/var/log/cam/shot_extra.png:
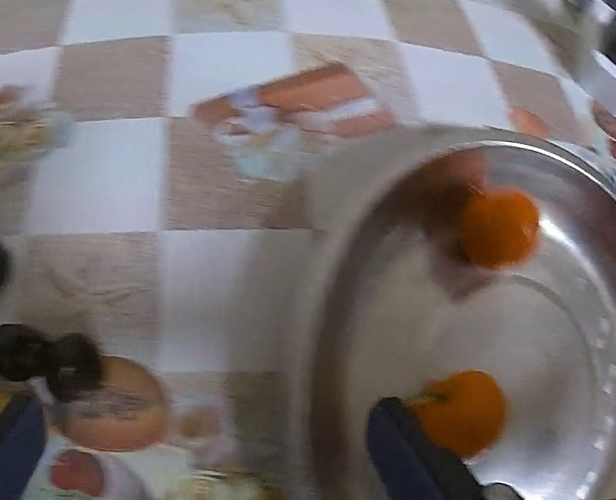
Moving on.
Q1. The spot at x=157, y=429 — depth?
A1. Close to 6.5 inches.

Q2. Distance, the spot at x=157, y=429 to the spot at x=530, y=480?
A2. Estimated: 7.0 inches.

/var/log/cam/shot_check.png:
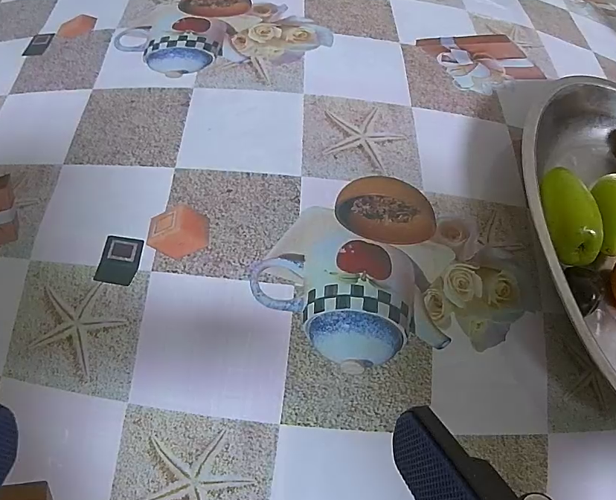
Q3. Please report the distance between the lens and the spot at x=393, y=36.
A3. It's 11.7 inches away.

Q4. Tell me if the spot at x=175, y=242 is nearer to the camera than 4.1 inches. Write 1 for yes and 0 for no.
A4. 0

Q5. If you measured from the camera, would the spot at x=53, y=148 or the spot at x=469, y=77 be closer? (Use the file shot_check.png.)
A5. Closer: the spot at x=53, y=148

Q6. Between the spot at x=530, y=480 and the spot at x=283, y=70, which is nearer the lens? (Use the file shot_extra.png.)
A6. The spot at x=530, y=480 is closer to the camera.

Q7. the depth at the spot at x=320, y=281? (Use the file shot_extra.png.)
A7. The spot at x=320, y=281 sits about 6.5 inches away.

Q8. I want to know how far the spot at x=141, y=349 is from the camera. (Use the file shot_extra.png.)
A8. Maybe 6.9 inches.

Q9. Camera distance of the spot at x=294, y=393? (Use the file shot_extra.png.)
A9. Estimated at 5.9 inches.

